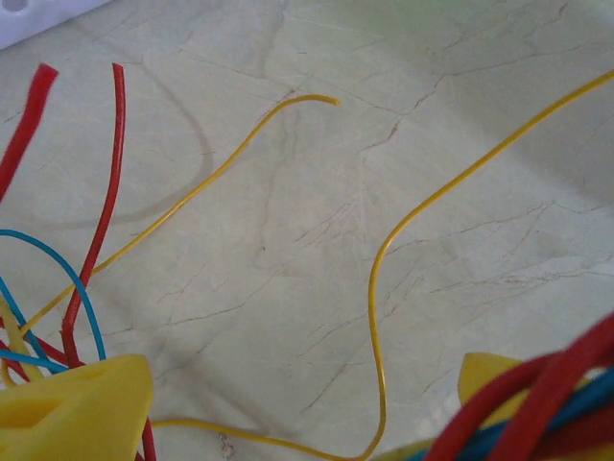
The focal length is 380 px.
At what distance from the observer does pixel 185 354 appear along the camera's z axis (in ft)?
0.496

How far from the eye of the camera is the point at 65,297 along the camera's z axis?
150mm

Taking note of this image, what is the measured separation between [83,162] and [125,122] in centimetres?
2.6

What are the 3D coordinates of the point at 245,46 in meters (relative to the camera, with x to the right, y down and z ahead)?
(-0.028, -0.093, 0.188)

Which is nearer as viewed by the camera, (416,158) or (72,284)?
(72,284)

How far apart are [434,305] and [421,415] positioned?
46 mm

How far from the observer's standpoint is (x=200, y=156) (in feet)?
0.562

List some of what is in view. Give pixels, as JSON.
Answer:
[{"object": "yellow wire", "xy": [372, 289]}]

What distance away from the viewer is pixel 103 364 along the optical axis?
0.085 meters

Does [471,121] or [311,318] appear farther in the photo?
[471,121]

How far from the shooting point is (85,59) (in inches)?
6.89

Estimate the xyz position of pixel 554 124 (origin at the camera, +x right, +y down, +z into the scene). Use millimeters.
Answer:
(136, -58, 201)

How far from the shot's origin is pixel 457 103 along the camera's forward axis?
0.196m

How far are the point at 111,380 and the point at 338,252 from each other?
0.109 metres

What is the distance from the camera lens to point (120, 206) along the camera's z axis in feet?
0.530

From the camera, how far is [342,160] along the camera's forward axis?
0.590ft

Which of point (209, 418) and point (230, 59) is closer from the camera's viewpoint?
point (209, 418)

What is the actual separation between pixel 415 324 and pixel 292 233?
68mm
